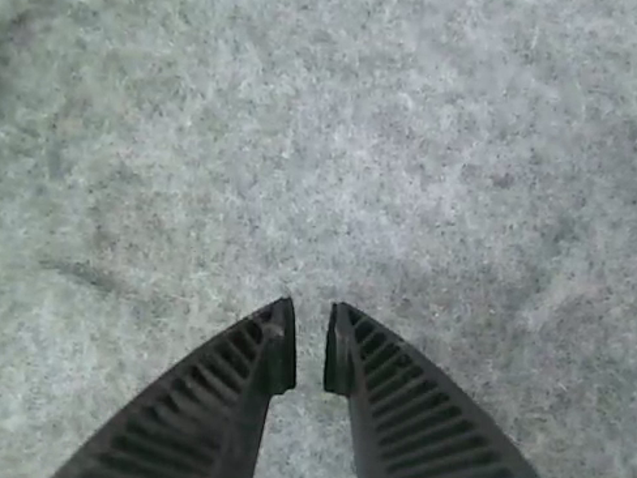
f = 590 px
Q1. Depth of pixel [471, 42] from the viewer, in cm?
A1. around 17.2 centimeters

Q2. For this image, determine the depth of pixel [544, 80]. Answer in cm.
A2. around 16.9 centimeters

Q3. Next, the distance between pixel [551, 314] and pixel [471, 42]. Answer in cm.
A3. around 8.1 centimeters

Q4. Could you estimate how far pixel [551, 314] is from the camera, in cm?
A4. around 15.6 centimeters

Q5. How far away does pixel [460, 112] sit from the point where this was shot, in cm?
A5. around 16.7 centimeters

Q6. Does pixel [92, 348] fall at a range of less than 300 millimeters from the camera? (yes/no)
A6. yes

